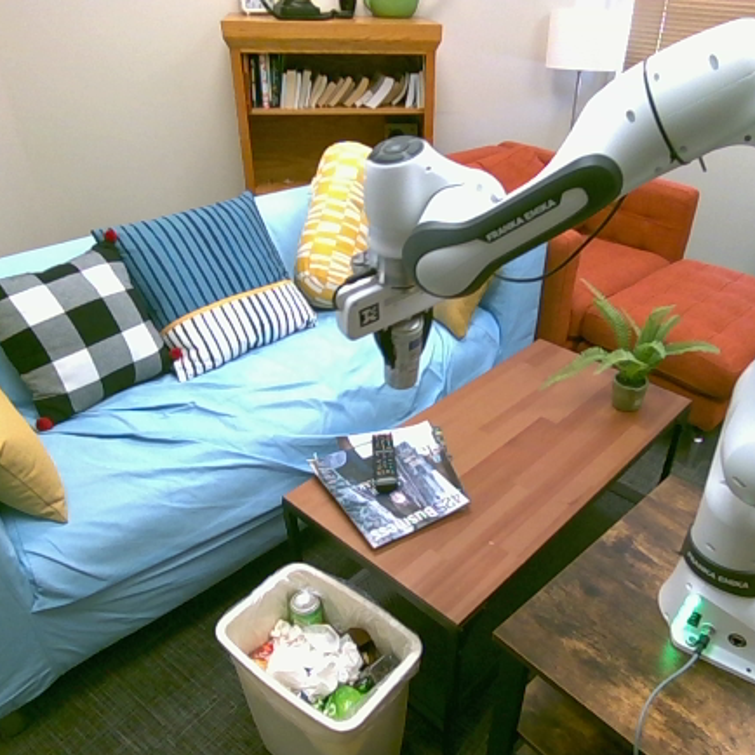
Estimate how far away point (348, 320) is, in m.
0.95
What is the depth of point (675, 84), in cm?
63.6
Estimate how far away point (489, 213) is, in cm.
73.5
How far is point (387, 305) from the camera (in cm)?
97.0
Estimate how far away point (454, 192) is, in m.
0.82
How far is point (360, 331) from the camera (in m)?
0.97
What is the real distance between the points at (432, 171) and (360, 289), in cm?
19.0
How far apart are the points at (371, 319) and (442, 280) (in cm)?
20.5
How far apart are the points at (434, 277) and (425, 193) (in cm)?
12.4
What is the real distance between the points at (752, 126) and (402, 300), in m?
0.48
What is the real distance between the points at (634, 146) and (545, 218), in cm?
10.7
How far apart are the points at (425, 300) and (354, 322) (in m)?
0.12
